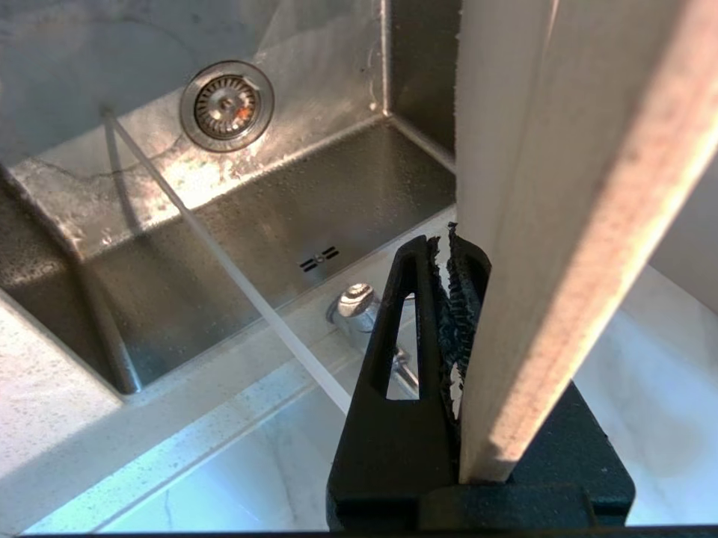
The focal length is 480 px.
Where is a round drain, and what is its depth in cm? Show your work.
Location: (227, 96)
Edge pixels: (180, 106), (272, 106)
Size in the image = 272 - 180 = 92 px
Physical size ~ 11.3 cm
Distance = focal length * physical size / size in the image = 480 * 11.3 / 92 = 59.0 cm
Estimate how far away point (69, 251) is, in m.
0.557
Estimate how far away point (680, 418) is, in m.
0.589
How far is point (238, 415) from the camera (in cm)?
57.6
